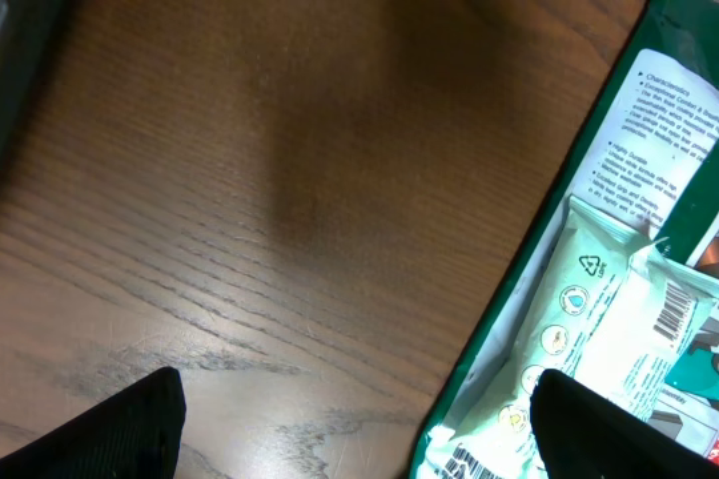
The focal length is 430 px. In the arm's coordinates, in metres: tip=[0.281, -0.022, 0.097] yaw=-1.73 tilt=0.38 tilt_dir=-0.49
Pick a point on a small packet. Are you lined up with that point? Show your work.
Small packet: at (622, 304)
Where the gripper would land: (321, 289)
Offset right in the image ≈ 0.128 m
Offset up in the image ≈ -0.001 m
Image right, in the arm's axes = (cos(yaw), sin(yaw)) = (cos(-1.73), sin(-1.73)) = (-0.159, -0.987)
Image up, in the arm's axes = (-sin(yaw), cos(yaw)) = (0.987, -0.159)
Move = offset right * image right + offset up * image up = 0.128 * (-0.159, -0.987) + (-0.001) * (0.987, -0.159) = (-0.021, -0.126) m
Goal = tip + move = (0.281, -0.022) + (-0.021, -0.126) = (0.260, -0.148) m
Distance to move = sqrt((-0.021)^2 + (-0.126)^2) = 0.128 m
Lined up (within 0.02 m)? 0.128 >= 0.02, so no
